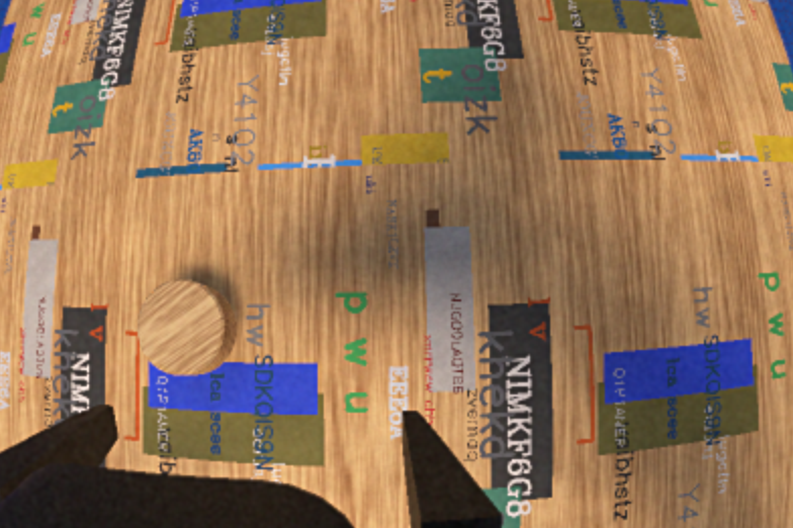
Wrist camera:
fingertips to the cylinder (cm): 11.8
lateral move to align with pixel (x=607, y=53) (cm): right 16.6
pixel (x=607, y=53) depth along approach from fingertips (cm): 15.8
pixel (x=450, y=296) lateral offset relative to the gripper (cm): right 7.0
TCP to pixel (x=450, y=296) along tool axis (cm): 12.2
